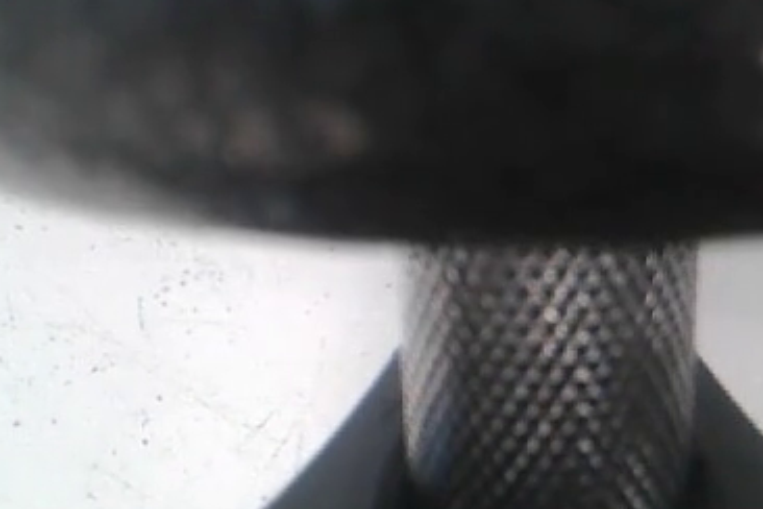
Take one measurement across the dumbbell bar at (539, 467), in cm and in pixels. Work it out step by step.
Actual span ≈ 2.3 cm
Edges: (409, 467), (684, 467)
Span in pixels = 684 − 409 = 275 px
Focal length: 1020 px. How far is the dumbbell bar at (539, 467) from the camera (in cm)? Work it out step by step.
Depth = focal length × actual span ÷ span in pixels = 1020 × 2.3 ÷ 275 = 8.5 cm
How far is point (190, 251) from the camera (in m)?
0.165
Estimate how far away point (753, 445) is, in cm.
9.1
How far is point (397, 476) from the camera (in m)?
0.086
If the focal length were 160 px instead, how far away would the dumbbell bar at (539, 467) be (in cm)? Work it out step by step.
Depth = focal length × actual span ÷ span in pixels = 160 × 2.3 ÷ 275 = 1.3 cm
